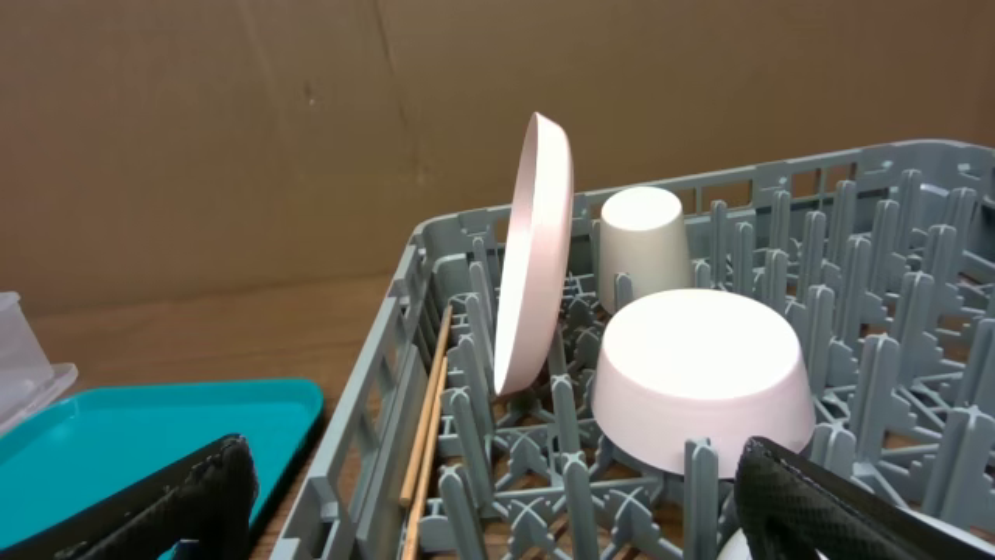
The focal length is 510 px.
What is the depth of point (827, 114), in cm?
53.0
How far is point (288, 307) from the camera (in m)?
0.614
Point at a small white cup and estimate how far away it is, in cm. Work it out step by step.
Position in the image: (644, 235)
Opposite edges: (599, 254), (687, 239)
Span in the image = sqrt((687 - 599)**2 + (254 - 239)**2) = 89 px
Real span ~ 6.3 cm
Depth = focal length * real span / span in the image = 510 * 6.3 / 89 = 36.1 cm
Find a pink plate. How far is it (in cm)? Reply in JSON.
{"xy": [537, 248], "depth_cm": 25.3}
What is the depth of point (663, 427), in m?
0.239
